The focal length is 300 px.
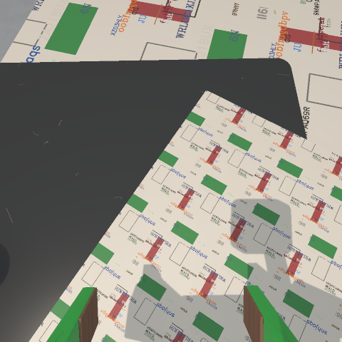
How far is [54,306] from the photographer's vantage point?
227mm

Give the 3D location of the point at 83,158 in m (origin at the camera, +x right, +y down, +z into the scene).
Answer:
(-0.082, -0.011, 0.275)

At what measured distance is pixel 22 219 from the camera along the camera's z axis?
0.828 ft

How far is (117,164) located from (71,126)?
0.062 m

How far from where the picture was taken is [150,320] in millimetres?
224

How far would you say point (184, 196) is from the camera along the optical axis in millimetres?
262

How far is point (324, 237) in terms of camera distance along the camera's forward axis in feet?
0.818

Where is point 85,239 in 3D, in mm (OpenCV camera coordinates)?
(-71, 57, 247)

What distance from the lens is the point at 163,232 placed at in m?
0.249

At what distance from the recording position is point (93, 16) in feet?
1.140

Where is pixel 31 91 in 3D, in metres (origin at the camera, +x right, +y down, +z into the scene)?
(-0.145, -0.082, 0.304)

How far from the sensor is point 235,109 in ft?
0.974

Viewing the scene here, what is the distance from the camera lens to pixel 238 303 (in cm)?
22.9
